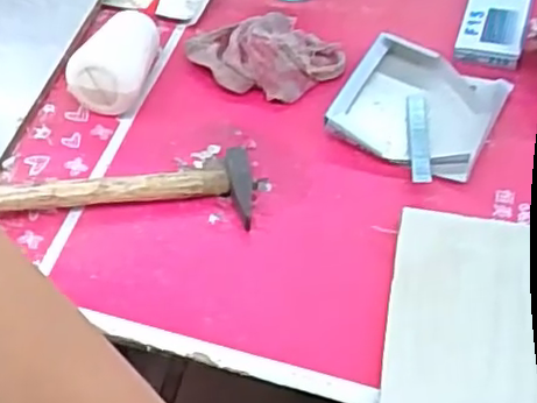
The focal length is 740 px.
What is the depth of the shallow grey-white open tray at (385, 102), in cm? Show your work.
Edge pixels: (346, 81), (487, 139)
True size: about 12.8 cm
Size in pixels = sqrt((487 - 346)^2 + (139 - 81)^2) = 152 px
Distance from the camera = focal length * true size / size in pixels = 740 * 12.8 / 152 = 62.3 cm
